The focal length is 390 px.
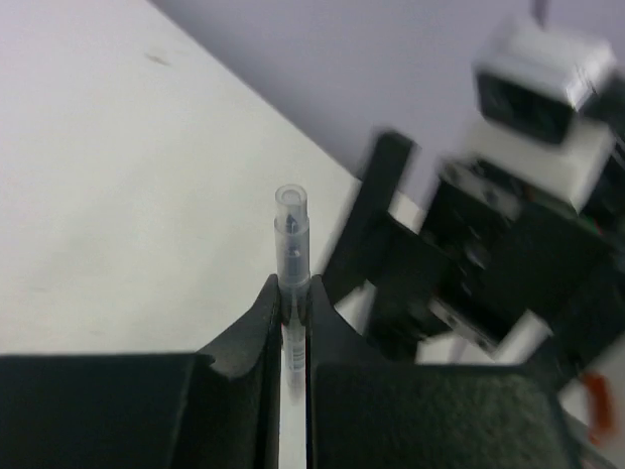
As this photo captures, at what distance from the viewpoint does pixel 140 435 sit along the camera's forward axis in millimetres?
40

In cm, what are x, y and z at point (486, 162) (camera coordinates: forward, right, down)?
(19.8, 8.8, -3.6)

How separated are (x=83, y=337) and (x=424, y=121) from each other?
0.582 m

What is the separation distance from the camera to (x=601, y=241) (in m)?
0.160

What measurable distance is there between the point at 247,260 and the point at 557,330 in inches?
14.57

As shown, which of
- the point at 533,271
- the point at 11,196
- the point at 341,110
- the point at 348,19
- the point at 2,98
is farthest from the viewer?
the point at 341,110

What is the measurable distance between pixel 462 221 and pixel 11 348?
35.5cm

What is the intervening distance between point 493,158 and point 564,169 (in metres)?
0.032

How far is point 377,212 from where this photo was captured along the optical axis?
210 mm

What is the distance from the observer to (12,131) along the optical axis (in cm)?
39.1

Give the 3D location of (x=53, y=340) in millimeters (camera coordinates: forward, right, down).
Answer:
(334, -221, 91)

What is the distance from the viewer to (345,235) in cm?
21.7

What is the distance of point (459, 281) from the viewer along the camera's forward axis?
0.725 feet

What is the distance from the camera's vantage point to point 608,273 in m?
0.156

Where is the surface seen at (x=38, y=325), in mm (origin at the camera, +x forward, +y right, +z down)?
(333, -233, 77)

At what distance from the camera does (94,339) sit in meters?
0.353

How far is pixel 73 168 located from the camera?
411 mm

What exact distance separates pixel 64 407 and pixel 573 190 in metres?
0.203

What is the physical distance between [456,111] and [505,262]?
1.688ft

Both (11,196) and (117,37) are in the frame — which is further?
(117,37)

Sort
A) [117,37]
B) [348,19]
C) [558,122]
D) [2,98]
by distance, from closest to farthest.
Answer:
[558,122] < [2,98] < [117,37] < [348,19]

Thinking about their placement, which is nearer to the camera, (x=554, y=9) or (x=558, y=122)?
(x=558, y=122)
